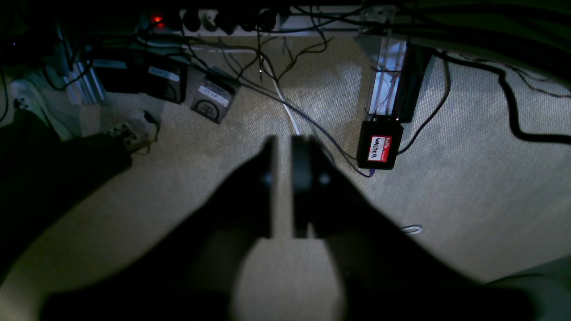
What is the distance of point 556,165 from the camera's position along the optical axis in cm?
31.7

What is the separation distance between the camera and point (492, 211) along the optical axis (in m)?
0.36

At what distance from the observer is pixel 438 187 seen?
0.35 metres

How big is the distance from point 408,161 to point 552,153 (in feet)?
0.59

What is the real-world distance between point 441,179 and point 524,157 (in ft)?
0.34

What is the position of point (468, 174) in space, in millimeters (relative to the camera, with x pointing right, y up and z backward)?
(251, -16, -341)

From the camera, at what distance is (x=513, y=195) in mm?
347

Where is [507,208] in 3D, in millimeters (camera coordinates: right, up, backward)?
(325, -69, -358)

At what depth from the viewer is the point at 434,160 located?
1.099 ft

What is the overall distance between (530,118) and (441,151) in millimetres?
104

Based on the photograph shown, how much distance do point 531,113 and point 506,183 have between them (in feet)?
0.34

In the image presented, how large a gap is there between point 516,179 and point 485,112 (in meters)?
0.12

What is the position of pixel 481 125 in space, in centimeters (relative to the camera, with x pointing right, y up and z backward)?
(24.5, 4.8, -30.8)

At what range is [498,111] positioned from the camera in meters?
0.30

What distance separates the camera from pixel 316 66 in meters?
0.28

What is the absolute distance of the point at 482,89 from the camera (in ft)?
0.94

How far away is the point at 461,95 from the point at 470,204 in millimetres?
173

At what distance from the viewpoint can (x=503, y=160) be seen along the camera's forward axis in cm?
32.6
